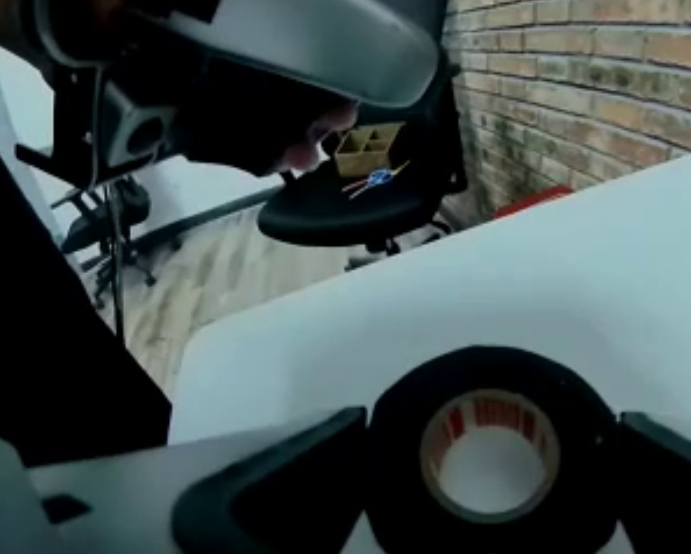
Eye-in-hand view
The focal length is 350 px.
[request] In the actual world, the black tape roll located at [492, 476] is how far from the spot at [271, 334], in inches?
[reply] 6.0
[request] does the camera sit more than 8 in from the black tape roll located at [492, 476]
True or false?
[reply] False
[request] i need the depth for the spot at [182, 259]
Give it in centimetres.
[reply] 223.5
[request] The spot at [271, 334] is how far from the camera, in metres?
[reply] 0.220
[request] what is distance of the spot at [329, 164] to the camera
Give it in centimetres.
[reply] 117.8
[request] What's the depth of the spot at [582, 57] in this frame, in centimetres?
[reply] 45.1
